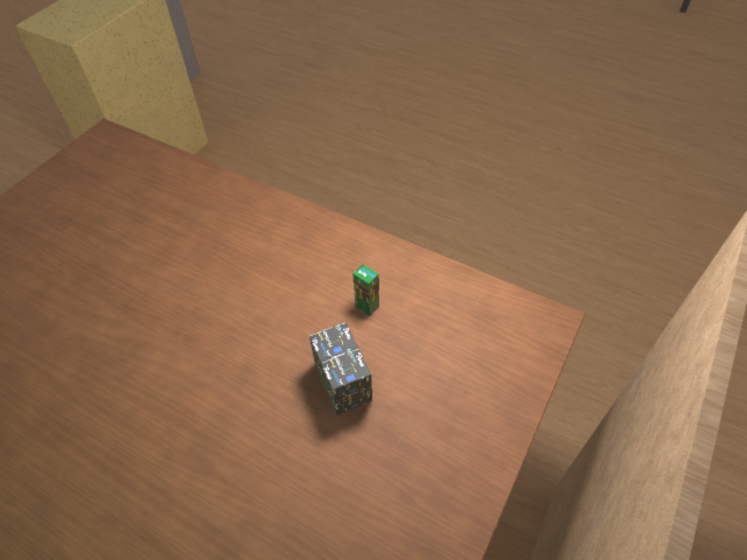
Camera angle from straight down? Approx. 38 deg.
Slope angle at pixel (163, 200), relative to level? Approx. 0 deg.
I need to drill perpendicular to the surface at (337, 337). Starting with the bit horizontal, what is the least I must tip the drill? Approx. 90 deg.
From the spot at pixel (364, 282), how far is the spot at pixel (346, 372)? Approx. 18.1 centimeters.
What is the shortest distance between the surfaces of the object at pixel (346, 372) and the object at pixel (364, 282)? Approx. 8.4 centimeters.
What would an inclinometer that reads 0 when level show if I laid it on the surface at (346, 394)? Approx. 90 deg.
